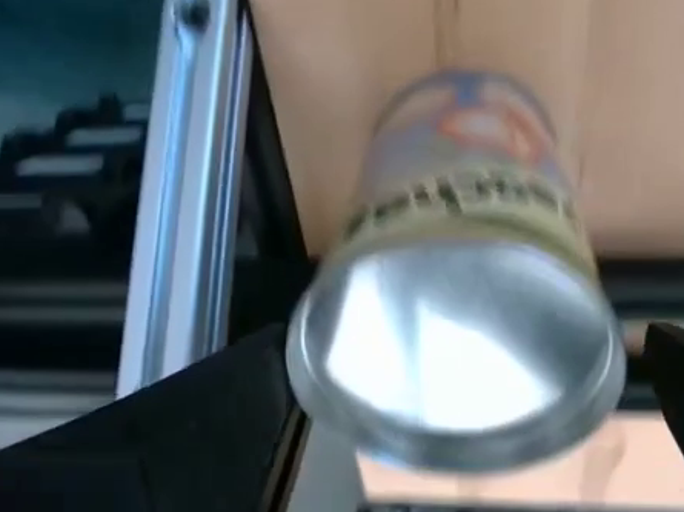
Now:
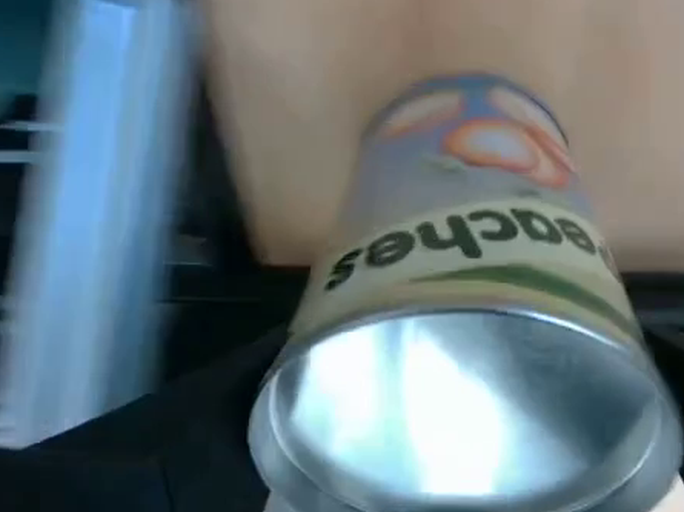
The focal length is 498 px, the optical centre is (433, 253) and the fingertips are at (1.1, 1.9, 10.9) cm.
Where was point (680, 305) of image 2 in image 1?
[675, 281]
